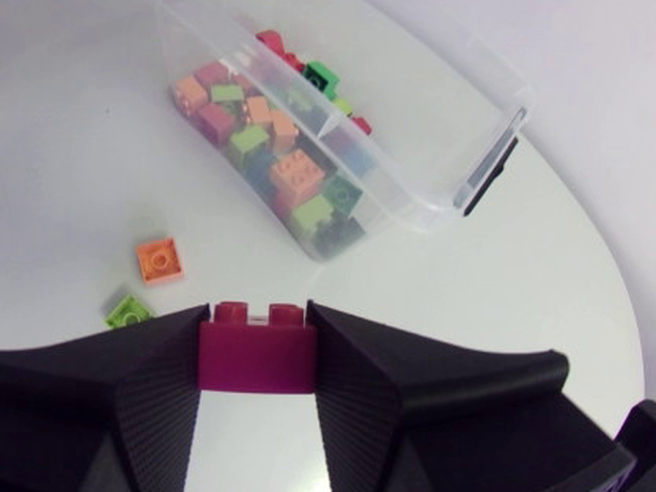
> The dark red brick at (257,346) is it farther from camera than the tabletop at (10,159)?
No.
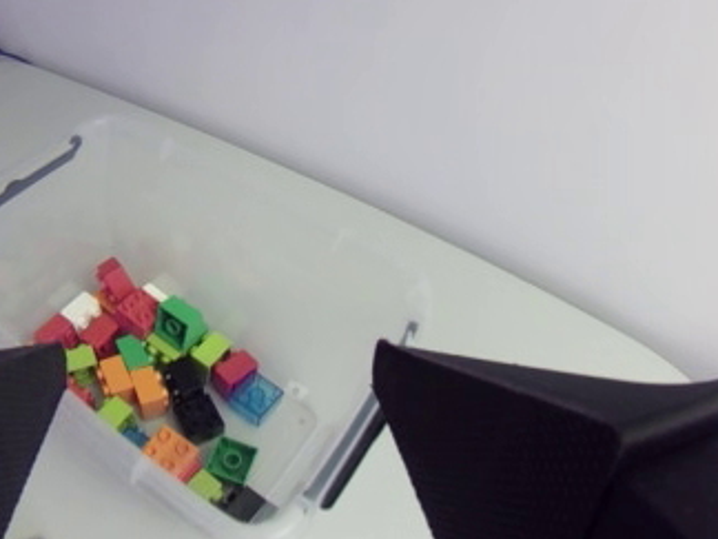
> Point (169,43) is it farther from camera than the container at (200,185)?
Yes.
